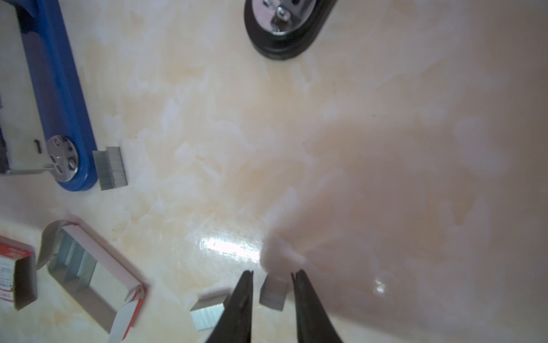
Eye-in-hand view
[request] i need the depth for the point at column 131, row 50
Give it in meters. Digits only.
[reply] 0.116
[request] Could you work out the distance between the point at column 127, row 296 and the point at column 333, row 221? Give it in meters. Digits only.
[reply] 0.138
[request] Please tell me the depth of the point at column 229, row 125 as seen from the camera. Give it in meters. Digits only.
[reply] 0.105
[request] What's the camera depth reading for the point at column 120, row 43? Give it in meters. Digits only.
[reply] 0.117
